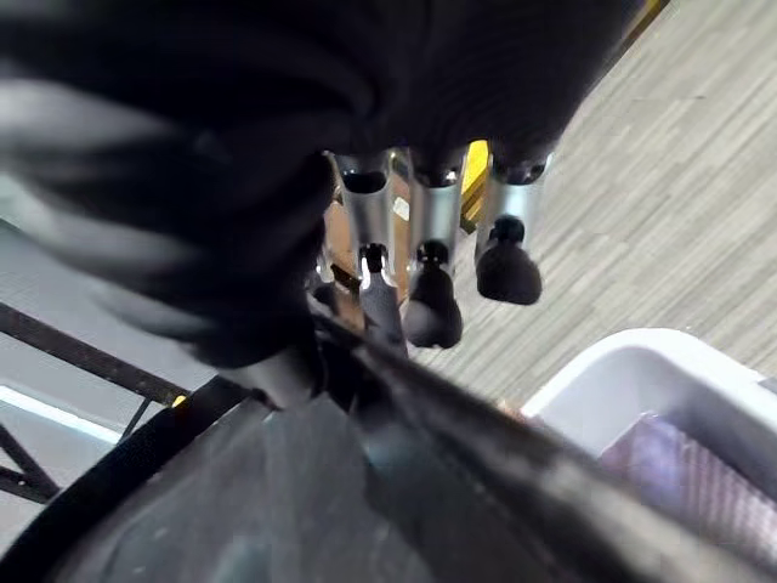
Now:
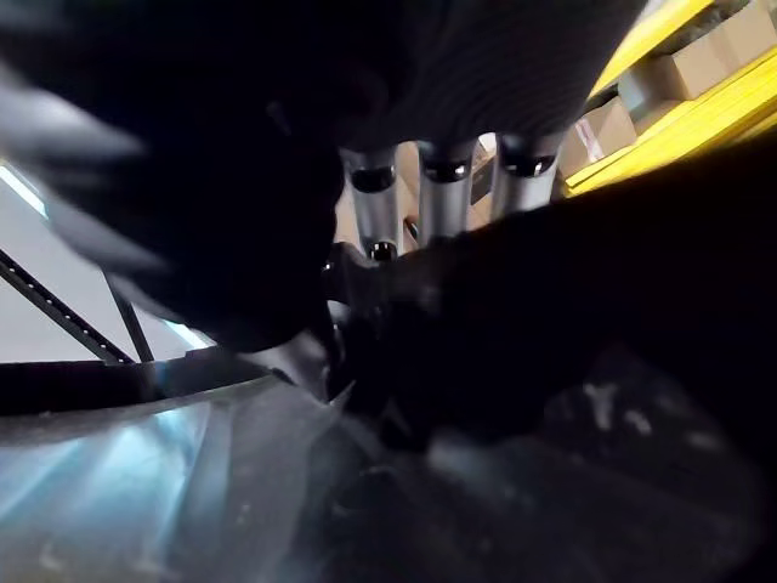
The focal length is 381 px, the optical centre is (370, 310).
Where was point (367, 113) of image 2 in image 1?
on the gripper
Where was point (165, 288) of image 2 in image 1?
on the gripper
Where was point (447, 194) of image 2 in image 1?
on the gripper
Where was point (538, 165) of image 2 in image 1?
on the gripper
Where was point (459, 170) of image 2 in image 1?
on the gripper
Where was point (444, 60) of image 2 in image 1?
on the gripper
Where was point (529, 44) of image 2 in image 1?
on the gripper
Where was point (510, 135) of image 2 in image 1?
on the gripper
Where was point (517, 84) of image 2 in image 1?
on the gripper
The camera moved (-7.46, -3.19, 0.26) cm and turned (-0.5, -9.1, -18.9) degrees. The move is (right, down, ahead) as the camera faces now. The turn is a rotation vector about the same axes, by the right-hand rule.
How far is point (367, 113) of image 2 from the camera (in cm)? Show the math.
Match in image 1: it moves with the camera, so can't triangulate
Depth ≈ 6.2 cm
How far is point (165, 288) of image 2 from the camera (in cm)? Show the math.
Match in image 1: it moves with the camera, so can't triangulate
Depth ≈ 7.3 cm
